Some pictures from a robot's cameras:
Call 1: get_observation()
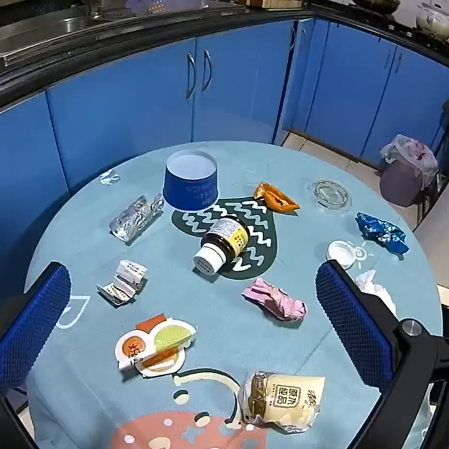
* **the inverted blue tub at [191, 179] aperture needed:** 7.2 cm.
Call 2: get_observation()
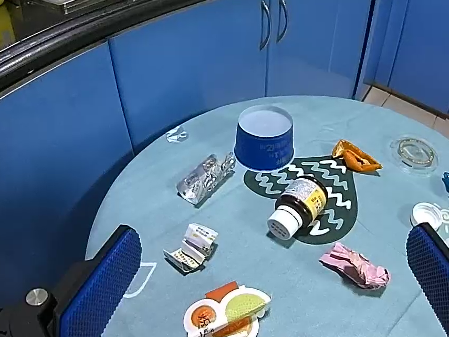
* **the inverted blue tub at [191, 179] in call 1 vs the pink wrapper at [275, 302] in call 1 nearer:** The pink wrapper.
